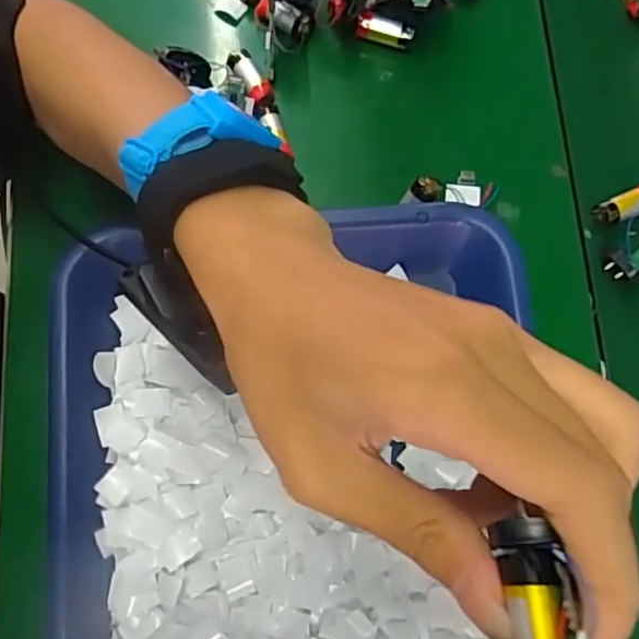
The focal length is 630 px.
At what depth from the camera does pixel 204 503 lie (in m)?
0.33

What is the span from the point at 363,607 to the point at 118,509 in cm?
13.4

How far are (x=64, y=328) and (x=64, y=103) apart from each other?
0.11m

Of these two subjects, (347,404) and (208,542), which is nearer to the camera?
(347,404)

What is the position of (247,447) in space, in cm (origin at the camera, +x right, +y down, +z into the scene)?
(-3.9, 6.8, 33.5)

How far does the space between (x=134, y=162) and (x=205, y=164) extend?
2.8 centimetres

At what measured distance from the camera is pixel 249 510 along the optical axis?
1.073 feet

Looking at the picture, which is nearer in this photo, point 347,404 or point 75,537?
point 347,404

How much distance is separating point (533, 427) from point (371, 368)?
1.50 inches

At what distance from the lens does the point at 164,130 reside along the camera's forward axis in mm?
234

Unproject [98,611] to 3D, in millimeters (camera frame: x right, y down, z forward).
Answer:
(-109, 144, 305)

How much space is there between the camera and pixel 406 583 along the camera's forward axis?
0.32 m

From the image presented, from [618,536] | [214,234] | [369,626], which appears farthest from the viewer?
[369,626]

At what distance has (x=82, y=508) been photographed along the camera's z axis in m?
0.32

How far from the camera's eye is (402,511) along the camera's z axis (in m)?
0.16

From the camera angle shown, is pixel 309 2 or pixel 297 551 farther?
pixel 309 2

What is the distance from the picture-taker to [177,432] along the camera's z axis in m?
0.33

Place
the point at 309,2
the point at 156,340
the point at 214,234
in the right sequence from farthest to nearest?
1. the point at 309,2
2. the point at 156,340
3. the point at 214,234

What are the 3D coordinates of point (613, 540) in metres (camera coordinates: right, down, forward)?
(0.064, 0.048, 0.135)

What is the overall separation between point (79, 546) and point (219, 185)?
20.3 cm

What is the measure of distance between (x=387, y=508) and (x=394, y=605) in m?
0.18

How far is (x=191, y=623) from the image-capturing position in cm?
31.3

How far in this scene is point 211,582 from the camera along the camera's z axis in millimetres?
318
